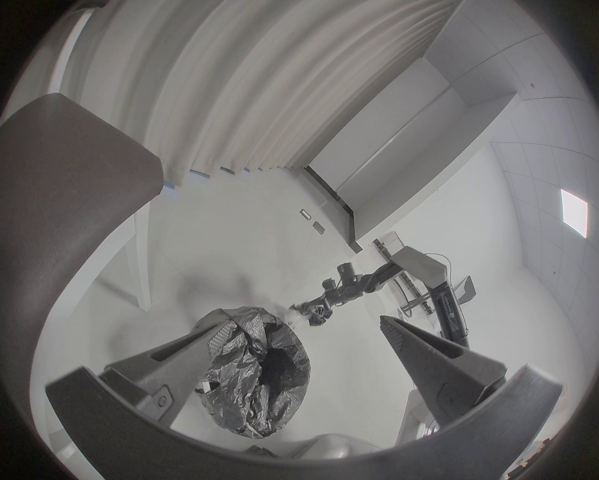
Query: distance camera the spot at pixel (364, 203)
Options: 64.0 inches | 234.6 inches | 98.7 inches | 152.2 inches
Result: 98.7 inches
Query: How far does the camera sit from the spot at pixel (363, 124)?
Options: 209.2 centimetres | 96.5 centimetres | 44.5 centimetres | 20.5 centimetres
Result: 209.2 centimetres
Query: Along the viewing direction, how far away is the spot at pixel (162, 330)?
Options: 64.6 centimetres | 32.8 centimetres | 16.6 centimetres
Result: 32.8 centimetres
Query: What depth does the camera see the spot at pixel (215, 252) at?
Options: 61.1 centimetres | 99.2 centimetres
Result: 61.1 centimetres
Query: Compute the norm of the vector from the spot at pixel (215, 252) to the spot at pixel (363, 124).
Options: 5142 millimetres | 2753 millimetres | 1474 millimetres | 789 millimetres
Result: 2753 millimetres
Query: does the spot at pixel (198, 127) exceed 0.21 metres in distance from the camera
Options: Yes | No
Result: Yes
